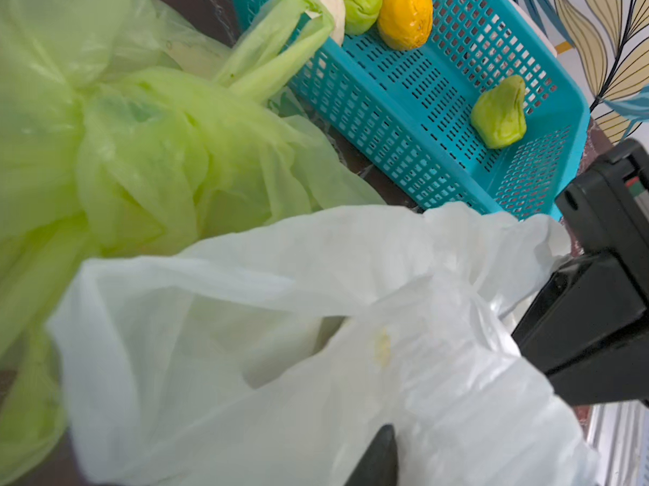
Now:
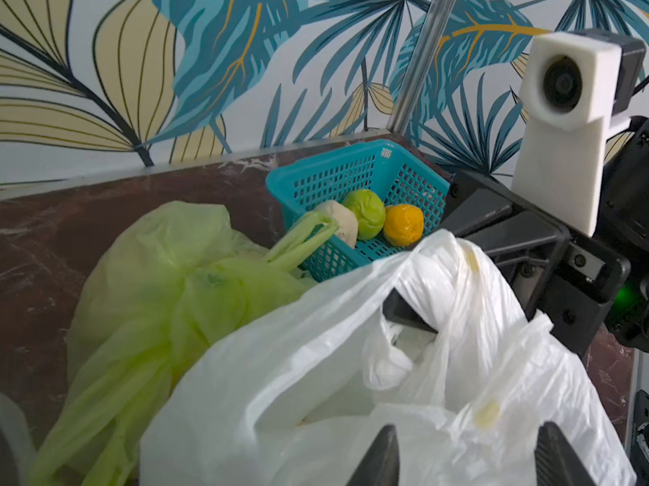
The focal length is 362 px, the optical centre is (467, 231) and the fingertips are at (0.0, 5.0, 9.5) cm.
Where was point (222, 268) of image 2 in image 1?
[153, 91]
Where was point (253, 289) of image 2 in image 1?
[216, 135]
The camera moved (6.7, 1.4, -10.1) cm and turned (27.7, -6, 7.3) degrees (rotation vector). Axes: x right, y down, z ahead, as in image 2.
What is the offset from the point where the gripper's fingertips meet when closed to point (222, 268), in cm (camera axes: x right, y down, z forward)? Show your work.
Same point in image 1: (153, 91)
Lens distortion: small, but non-square pixels can throw off triangulation
Depth by eye ~ 26.8 cm
Right of the camera = (x - centre x) * depth / focal length = (222 - 467) * 26.8 / 362 = -18.1 cm
Down from the camera = (y - centre y) * depth / focal length = (268 - 231) * 26.8 / 362 = 2.7 cm
From the fingertips = (right, down, depth) - fingertips = (-18.1, 2.7, 26.8) - (0.0, 5.0, 9.5) = (-18.1, -2.3, 17.3) cm
Between the fingers? no
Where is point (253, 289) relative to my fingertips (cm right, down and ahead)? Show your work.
Same point in image 1: (216, 135)
Lens distortion: small, but non-square pixels can throw off triangulation
Depth by eye ~ 27.0 cm
Right of the camera ~ -15.9 cm
Down from the camera ~ 4.1 cm
From the fingertips = (right, down, depth) - fingertips = (-15.9, 4.1, 27.0) - (0.0, 5.0, 9.5) = (-15.9, -0.9, 17.5) cm
Between the fingers? no
